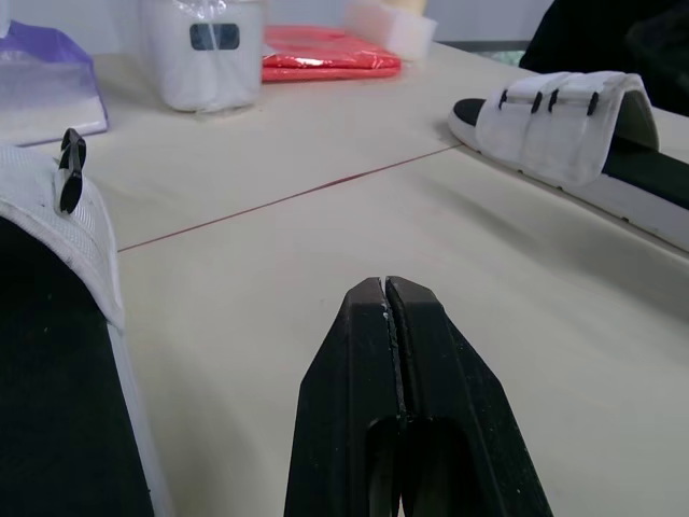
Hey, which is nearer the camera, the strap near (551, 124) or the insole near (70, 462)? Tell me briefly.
The insole, it seems.
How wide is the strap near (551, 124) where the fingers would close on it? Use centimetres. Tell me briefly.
Best guess: 8.0 cm.
